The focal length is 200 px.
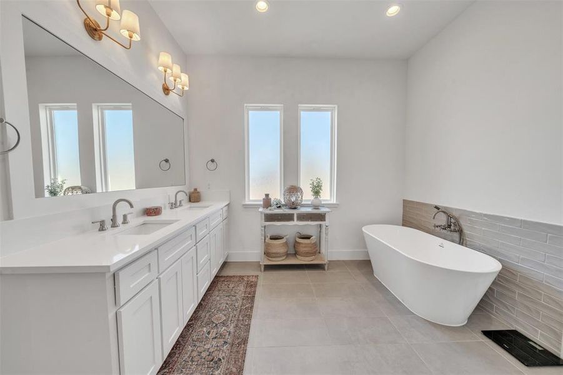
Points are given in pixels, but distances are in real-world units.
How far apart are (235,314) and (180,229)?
104 cm

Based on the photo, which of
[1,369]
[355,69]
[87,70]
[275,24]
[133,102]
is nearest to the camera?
[1,369]

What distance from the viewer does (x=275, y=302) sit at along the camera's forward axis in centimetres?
204

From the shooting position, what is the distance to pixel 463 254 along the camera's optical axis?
6.41 feet

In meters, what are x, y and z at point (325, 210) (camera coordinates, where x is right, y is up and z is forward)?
(0.59, -0.32, 2.67)

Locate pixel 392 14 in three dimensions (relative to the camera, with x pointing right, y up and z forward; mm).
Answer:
(1190, 1849, 2105)

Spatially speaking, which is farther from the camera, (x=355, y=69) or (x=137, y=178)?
(x=355, y=69)

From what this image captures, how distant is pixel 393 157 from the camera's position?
10.0ft

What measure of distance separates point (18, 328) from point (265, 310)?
5.12ft

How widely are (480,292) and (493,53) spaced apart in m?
2.14

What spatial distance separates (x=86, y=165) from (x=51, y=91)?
1.44 feet

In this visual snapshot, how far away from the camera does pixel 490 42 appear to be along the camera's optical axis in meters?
1.85

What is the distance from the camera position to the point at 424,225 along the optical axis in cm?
263

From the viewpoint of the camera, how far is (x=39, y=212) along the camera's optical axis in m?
1.05

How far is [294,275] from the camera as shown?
2582 millimetres

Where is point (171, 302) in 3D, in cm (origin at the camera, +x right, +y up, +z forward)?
(-78, -81, 139)

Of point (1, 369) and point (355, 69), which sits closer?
point (1, 369)

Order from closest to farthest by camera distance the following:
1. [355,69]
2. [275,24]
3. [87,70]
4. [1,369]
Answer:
[1,369] → [87,70] → [275,24] → [355,69]

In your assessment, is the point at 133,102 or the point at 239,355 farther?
the point at 133,102

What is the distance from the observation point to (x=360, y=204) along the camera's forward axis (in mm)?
3074

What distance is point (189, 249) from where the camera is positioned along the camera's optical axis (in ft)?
5.44

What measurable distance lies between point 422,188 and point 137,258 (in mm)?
3211

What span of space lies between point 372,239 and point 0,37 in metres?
3.11
